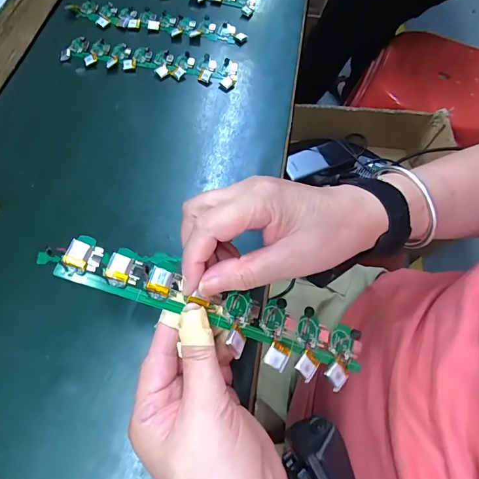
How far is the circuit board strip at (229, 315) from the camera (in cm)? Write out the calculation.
Endpoints: (40, 251), (359, 369)
Real size ≈ 23.1 cm
Apparent size = √((359 - 40)² + (369 - 251)²) = 340 px
Focal length ≈ 370 px
Distance = focal length · real size / apparent size = 370 · 23.1 / 340 = 25.1 cm
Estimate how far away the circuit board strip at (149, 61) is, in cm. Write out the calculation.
Endpoints: (66, 46), (237, 76)
Real size ≈ 22.3 cm
Apparent size = √((237 - 66)² + (76 - 46)²) = 174 px
Distance = focal length · real size / apparent size = 370 · 22.3 / 174 = 47.4 cm
